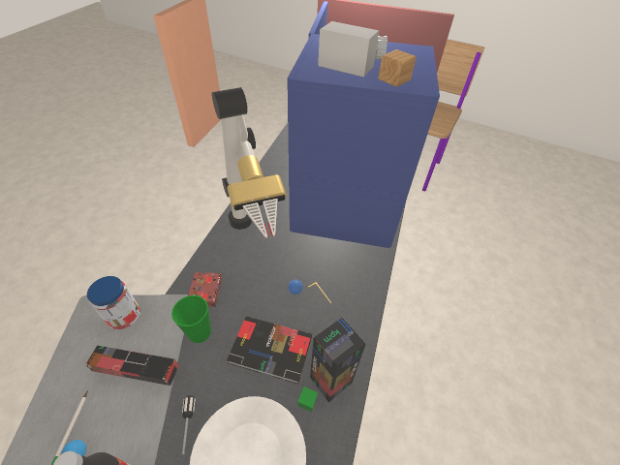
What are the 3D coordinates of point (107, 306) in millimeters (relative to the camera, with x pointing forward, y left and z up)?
(769, 450, -164)

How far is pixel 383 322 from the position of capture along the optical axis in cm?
177.7

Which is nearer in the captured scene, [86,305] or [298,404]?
[298,404]

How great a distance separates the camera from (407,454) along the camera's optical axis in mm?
1387

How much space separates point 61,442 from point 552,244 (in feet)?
8.30

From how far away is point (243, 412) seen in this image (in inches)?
28.40

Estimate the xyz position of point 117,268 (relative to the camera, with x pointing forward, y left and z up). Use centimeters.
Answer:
(194.4, 107.8, -20.4)

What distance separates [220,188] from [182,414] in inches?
74.22

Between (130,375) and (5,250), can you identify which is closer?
(130,375)

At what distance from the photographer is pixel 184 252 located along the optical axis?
2038mm

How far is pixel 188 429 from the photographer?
2.318ft

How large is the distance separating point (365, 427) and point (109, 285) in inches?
46.44

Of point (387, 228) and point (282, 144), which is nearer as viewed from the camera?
point (387, 228)

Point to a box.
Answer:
(133, 365)

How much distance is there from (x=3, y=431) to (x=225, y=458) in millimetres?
1340

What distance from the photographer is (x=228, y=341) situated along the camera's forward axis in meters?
0.83

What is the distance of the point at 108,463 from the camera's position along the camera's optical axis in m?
0.54

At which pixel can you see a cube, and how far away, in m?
[307, 399], 0.722 m

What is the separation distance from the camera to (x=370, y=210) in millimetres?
955
